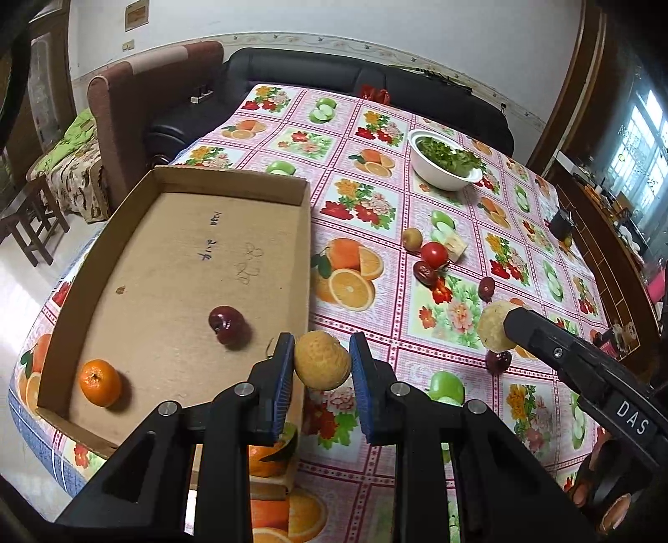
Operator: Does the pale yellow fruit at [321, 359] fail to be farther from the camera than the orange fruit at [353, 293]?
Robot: yes
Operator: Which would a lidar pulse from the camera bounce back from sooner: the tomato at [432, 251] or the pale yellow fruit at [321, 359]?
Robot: the pale yellow fruit
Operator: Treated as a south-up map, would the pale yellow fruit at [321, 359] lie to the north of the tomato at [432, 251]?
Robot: yes
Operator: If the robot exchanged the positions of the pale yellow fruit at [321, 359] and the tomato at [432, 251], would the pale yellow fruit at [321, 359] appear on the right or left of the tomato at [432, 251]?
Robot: right
